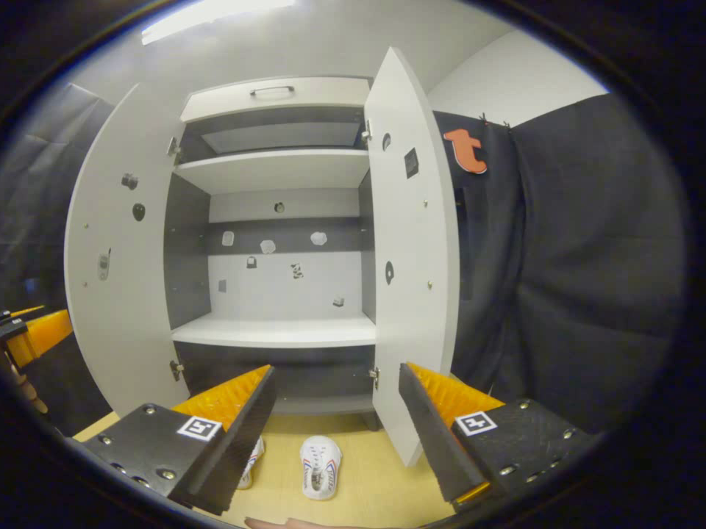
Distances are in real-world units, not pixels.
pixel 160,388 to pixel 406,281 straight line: 51.4 centimeters.
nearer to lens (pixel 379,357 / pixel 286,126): Pixel 379,357.
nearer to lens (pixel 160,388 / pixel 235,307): Pixel 160,388.
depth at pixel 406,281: 31.1 centimeters.
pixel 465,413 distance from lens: 8.0 centimeters.
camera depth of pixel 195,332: 43.3 centimeters.
